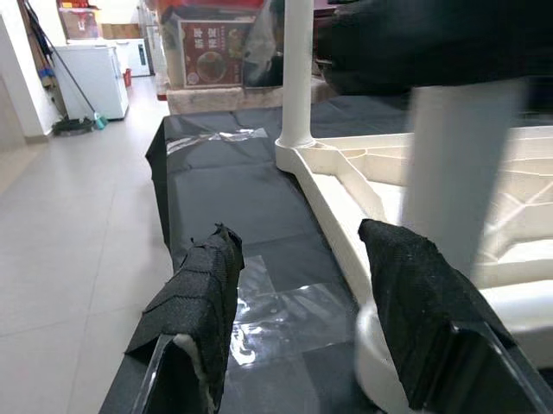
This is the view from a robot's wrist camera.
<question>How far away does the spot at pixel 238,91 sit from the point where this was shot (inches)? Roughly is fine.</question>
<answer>About 44 in.</answer>
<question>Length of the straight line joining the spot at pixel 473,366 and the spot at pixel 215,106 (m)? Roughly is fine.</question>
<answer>About 1.14 m.</answer>
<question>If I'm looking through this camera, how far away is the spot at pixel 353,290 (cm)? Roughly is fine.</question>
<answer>About 25 cm.</answer>
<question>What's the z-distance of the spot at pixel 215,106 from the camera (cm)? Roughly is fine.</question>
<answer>About 112 cm.</answer>
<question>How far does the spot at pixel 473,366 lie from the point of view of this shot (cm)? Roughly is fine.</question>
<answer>About 6 cm.</answer>
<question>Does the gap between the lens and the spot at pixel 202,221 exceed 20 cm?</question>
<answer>Yes.</answer>
